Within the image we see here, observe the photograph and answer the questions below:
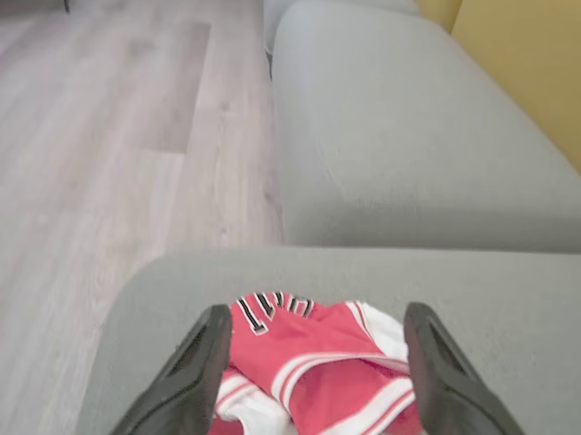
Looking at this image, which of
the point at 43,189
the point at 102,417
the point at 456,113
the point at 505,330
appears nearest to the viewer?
the point at 102,417

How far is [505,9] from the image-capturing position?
4.030 feet

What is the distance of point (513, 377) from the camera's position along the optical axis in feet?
1.458

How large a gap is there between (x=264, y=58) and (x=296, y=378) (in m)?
1.872

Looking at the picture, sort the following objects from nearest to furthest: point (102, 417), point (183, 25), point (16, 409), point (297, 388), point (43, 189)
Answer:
point (297, 388) < point (102, 417) < point (16, 409) < point (43, 189) < point (183, 25)

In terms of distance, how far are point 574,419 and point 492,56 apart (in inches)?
44.23

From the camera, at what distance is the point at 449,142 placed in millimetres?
860

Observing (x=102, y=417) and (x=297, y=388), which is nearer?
(x=297, y=388)

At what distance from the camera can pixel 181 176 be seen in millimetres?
1252

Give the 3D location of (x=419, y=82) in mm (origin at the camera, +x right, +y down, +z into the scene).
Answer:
(313, -322, 1063)

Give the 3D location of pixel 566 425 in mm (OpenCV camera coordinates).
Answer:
(277, 209, 408)

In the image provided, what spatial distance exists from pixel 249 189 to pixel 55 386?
2.242 ft

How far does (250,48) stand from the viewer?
6.808ft

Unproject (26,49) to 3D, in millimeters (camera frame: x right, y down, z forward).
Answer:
(-1005, -638, 1756)

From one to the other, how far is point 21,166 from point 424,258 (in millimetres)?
1104

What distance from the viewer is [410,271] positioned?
1.840 feet

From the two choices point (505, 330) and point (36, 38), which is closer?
point (505, 330)

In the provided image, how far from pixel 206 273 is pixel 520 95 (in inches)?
38.48

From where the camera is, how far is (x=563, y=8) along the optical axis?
3.300ft

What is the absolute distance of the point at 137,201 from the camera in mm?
1149

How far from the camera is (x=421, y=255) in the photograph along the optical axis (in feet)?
1.929

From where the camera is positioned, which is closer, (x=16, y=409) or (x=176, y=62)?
(x=16, y=409)

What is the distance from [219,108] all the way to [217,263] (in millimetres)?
1147
